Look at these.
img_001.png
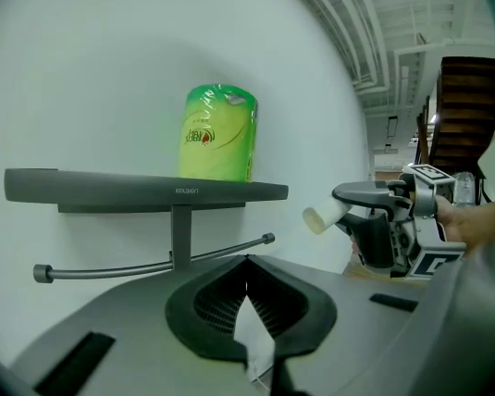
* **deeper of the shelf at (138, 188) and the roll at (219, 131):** roll
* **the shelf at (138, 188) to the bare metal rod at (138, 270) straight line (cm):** 8
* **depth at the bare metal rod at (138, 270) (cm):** 10
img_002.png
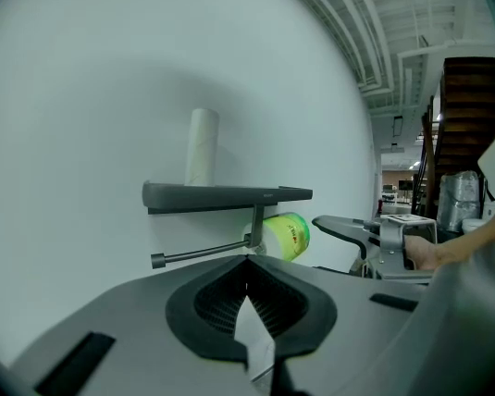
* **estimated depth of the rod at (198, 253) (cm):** 16
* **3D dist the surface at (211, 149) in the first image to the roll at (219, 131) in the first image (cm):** 2
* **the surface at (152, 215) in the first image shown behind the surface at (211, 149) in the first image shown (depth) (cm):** 4
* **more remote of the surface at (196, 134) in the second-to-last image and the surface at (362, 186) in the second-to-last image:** surface at (362, 186) in the second-to-last image
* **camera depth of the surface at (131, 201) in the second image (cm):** 16
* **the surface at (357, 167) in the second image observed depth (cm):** 93
